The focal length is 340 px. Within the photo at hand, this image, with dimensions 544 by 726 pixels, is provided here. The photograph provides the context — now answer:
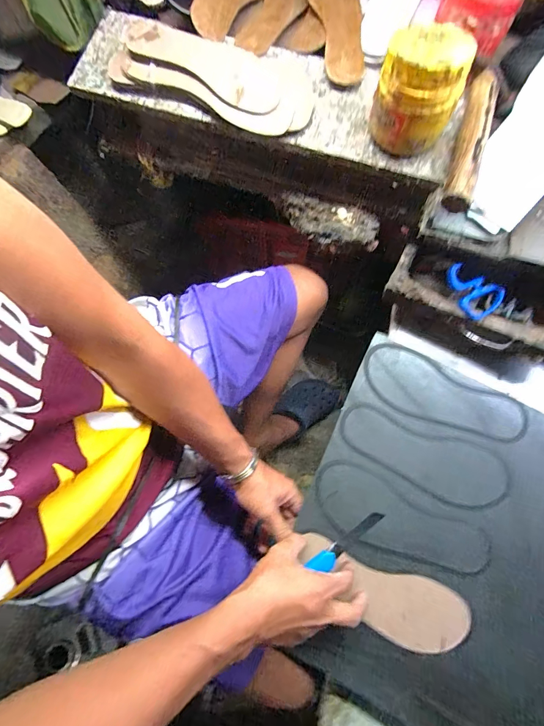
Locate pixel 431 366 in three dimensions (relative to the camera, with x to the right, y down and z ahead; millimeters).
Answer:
(251, 4, 531)

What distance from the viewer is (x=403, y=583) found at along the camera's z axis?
1.504 feet

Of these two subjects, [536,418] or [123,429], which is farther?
[536,418]

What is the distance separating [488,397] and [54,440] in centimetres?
55.8

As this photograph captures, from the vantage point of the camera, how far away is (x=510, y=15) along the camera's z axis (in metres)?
0.429

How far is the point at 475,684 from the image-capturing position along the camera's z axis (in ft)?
1.424

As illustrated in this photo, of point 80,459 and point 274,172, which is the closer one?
point 80,459

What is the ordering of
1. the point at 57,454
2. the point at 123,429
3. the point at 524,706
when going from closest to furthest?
the point at 57,454
the point at 123,429
the point at 524,706

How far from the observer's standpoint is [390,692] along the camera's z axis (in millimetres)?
434

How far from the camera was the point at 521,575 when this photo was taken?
0.468 metres

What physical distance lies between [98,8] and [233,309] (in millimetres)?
524

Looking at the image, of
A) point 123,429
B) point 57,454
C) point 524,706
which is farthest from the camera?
point 524,706

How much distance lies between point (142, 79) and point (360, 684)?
86.0 cm

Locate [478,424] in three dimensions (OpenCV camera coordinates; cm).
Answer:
(30.9, 9.1, 50.8)

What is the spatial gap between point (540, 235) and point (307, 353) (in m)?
0.661

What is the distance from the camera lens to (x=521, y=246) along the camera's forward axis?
0.438m

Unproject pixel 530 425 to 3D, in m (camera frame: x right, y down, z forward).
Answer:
(0.389, 0.092, 0.508)

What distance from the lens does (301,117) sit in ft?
1.493

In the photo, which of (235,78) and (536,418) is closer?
(235,78)

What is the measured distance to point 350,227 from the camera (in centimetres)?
52.3

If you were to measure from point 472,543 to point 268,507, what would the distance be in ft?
0.943

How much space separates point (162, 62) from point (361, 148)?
0.302 m

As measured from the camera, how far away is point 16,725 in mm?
269
